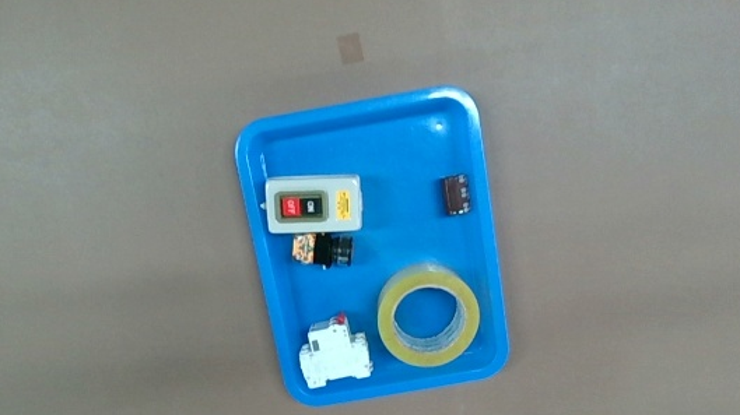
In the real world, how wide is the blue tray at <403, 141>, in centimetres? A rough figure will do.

26

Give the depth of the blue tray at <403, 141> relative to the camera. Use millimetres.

603

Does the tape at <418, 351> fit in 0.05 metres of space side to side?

nope

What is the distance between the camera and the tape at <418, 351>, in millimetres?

613

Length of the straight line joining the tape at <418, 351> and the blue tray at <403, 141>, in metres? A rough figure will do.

0.24

